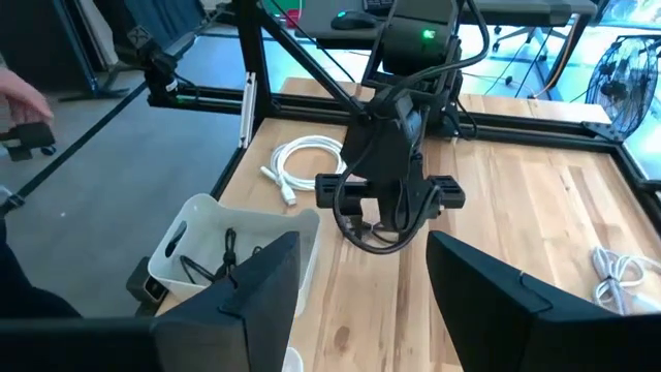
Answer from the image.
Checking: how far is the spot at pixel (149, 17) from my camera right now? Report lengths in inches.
102.7 in
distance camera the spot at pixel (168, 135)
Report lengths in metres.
2.096 m
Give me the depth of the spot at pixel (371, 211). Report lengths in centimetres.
57.3 cm
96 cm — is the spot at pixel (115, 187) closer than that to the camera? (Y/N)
N
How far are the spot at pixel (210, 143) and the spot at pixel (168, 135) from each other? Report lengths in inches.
11.6 in
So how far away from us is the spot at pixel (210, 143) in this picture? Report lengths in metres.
2.037 m
